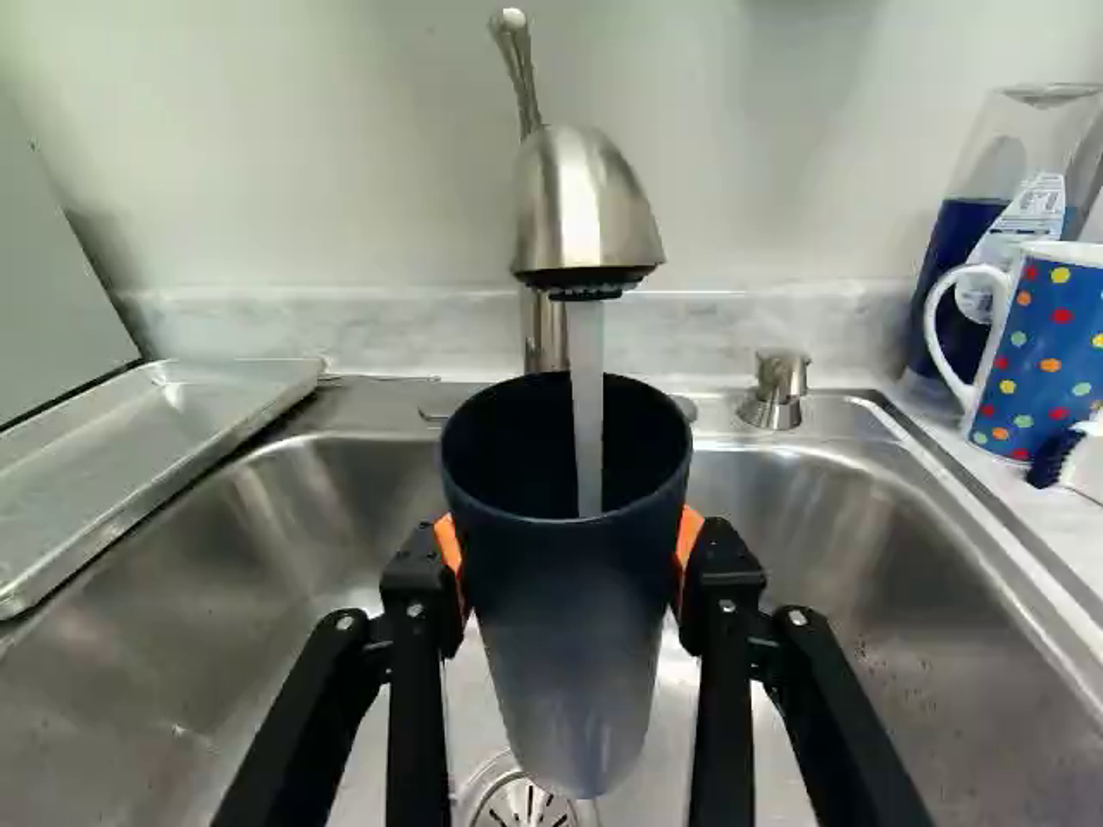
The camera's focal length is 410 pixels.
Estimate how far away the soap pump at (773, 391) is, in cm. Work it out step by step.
Real span: about 6.7 cm
Opposite edges: (766, 427), (782, 348)
Span in the image = sqrt((782 - 766)^2 + (427 - 348)^2) = 81 px
Depth = focal length * real span / span in the image = 410 * 6.7 / 81 = 33.9 cm
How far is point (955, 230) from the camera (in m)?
0.304
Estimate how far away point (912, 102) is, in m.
0.326
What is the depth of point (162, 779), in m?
0.279
